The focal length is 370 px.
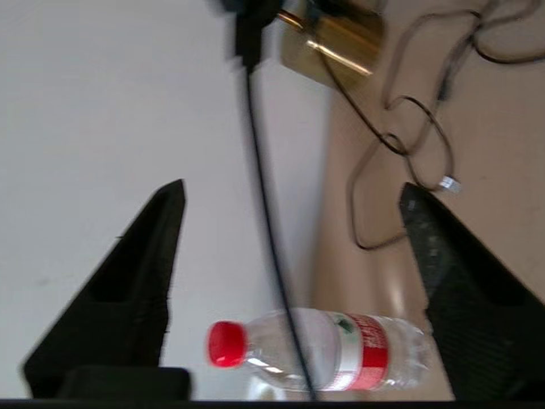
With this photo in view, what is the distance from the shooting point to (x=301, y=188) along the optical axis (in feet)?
1.81

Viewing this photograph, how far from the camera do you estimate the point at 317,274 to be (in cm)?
52.6

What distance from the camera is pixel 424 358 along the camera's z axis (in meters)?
0.34

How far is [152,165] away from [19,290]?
197 millimetres

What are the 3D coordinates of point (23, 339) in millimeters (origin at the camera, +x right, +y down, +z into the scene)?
(-252, 136, 361)

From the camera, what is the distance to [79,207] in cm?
40.9

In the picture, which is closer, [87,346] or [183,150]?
[87,346]

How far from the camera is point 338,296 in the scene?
18.76 inches

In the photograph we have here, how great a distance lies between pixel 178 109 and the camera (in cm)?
48.7

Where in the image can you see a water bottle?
[321, 350]

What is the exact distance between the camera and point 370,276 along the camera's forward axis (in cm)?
43.5

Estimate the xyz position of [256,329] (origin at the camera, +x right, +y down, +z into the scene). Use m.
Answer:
(-0.013, 0.096, 0.282)

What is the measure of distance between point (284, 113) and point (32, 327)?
1.382 ft

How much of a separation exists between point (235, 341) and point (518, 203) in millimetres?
258

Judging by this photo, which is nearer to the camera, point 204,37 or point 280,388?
point 280,388

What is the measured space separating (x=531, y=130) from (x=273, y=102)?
0.34 m

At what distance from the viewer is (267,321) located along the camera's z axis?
0.952 feet

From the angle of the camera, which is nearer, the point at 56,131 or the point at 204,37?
the point at 56,131
